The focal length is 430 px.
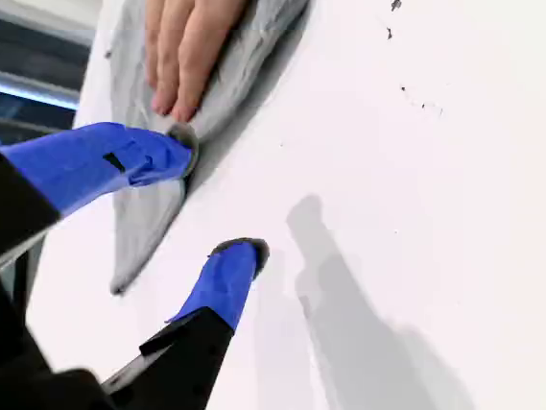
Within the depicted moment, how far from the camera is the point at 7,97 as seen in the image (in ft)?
6.870

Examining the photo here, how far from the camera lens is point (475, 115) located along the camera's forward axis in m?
0.105

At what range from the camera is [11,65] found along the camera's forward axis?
2175mm

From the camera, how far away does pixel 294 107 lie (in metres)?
0.171

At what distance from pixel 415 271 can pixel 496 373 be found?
3.0 centimetres

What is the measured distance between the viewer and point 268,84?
0.619ft

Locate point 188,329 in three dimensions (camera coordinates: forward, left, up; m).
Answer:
(0.095, 0.018, -0.027)

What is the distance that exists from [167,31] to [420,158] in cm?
16.4

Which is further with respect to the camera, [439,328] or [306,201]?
[306,201]

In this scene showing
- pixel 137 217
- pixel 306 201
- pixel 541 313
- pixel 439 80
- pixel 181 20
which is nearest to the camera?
pixel 541 313

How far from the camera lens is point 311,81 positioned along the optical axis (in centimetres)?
16.4

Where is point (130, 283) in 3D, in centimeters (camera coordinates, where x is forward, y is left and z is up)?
(30.3, 9.8, -5.4)

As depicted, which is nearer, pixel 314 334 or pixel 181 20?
pixel 314 334

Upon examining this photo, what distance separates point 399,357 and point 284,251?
0.062 metres

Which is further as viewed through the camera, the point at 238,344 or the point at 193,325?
the point at 238,344

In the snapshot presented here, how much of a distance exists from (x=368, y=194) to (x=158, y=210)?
17.4 cm

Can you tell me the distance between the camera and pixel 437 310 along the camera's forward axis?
107 mm

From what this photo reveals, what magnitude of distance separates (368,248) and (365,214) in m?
0.010

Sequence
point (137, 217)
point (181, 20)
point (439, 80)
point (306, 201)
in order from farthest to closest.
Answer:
1. point (137, 217)
2. point (181, 20)
3. point (306, 201)
4. point (439, 80)

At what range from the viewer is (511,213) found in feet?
0.310

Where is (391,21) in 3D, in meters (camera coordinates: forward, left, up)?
(0.133, -0.037, 0.057)

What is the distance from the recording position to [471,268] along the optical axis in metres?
0.101
